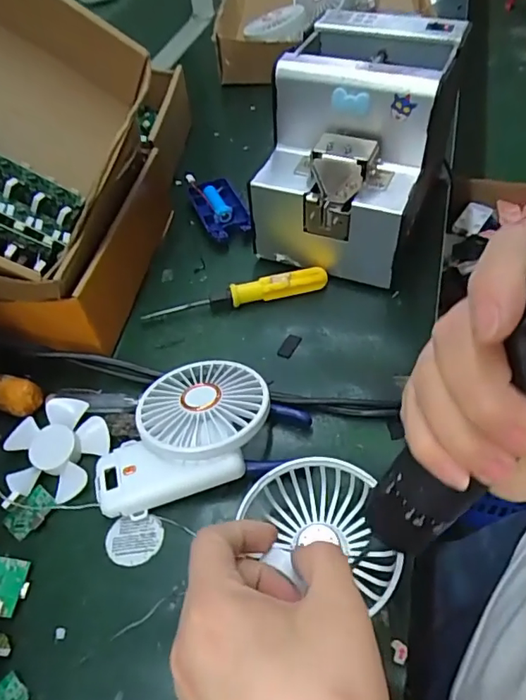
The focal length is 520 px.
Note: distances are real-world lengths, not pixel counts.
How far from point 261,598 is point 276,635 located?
17mm

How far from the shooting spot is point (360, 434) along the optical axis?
13.96 inches

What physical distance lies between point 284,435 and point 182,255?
0.692 ft

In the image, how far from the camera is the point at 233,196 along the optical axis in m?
0.513

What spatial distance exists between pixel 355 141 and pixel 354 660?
0.343 metres

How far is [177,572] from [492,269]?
23.8cm

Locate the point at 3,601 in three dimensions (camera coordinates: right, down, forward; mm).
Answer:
(-145, 140, 292)

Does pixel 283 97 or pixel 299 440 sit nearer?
pixel 299 440

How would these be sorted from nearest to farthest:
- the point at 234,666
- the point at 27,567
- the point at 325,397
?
the point at 234,666 < the point at 27,567 < the point at 325,397

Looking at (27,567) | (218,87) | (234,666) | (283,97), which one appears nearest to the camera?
(234,666)

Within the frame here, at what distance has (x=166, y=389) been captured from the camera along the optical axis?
36.2 centimetres

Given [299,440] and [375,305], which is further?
[375,305]

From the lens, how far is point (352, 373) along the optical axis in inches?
15.24

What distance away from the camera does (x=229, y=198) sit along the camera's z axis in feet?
1.682

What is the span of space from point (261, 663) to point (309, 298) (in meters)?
0.299

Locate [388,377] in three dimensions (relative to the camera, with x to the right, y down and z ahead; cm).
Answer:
(9.1, 2.0, 38.0)

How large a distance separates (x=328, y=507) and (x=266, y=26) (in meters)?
0.656

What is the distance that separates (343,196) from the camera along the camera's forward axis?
39.3 cm

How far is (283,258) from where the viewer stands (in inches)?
17.95

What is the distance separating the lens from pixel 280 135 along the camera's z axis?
44.5 cm

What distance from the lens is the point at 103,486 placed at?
32.9 centimetres

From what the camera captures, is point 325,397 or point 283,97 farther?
point 283,97

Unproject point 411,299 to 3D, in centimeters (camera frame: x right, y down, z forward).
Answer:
(12.3, -4.2, 43.4)
